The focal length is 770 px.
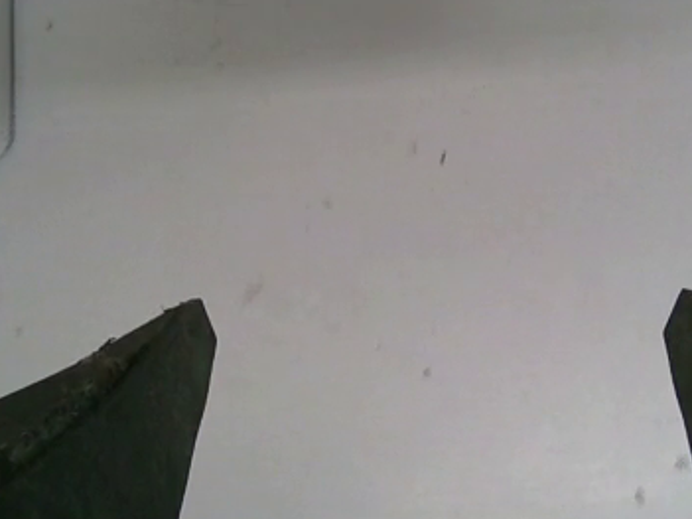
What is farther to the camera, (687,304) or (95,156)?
(95,156)

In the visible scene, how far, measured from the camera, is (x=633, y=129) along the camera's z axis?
0.907 feet

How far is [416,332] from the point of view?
30.0 centimetres

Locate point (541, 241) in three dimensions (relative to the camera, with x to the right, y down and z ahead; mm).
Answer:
(73, -7, 288)

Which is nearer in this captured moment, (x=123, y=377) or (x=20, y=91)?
(x=123, y=377)

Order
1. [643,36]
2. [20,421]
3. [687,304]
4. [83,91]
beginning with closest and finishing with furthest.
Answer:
[20,421], [687,304], [643,36], [83,91]

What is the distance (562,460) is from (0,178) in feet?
0.812

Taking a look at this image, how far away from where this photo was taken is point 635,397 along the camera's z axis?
292mm

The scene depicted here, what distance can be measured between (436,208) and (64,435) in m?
0.214

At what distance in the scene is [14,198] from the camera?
12.35 inches

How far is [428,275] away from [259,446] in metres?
0.097

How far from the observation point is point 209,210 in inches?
11.94

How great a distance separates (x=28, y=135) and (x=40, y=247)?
0.148 ft

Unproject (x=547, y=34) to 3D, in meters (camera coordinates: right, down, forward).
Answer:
(0.074, -0.083, 0.275)

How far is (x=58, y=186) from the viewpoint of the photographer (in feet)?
1.018

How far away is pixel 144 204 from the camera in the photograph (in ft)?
1.006

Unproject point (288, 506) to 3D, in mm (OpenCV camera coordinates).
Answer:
(-22, 98, 319)

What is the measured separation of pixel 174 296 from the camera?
311mm

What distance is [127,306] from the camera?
0.314 m

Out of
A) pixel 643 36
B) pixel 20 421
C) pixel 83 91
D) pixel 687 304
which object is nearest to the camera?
pixel 20 421

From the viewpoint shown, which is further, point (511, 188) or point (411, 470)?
point (411, 470)

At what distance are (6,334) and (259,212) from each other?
0.385 feet

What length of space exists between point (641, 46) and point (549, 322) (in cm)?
10.8
